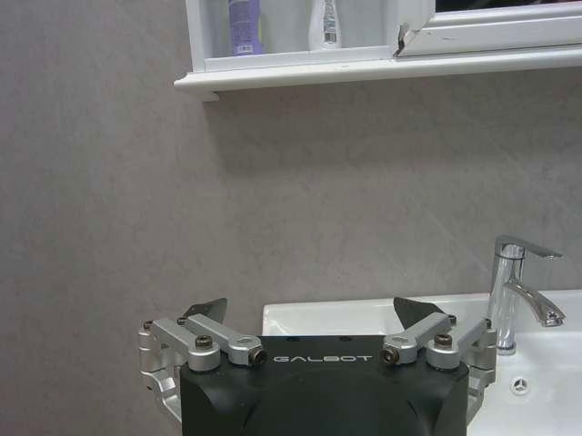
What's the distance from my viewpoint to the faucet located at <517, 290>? 529 mm
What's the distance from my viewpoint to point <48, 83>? 600 mm
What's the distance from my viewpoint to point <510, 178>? 607 mm
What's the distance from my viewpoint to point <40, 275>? 672 mm
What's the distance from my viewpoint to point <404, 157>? 605 mm
